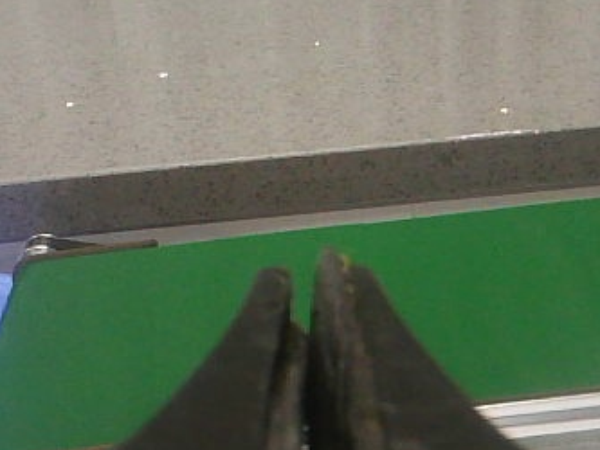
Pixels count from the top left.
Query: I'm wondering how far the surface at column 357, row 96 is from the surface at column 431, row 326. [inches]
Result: Roughly 8.9 inches.
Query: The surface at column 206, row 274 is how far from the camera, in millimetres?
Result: The surface at column 206, row 274 sits about 478 millimetres away.
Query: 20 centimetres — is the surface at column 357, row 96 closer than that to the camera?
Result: No.
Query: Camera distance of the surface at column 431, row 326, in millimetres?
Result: It's roughly 427 millimetres from the lens.
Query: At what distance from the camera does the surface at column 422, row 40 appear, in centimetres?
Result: Maybe 69.1 centimetres.
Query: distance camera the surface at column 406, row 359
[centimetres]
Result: It's about 9.3 centimetres away.
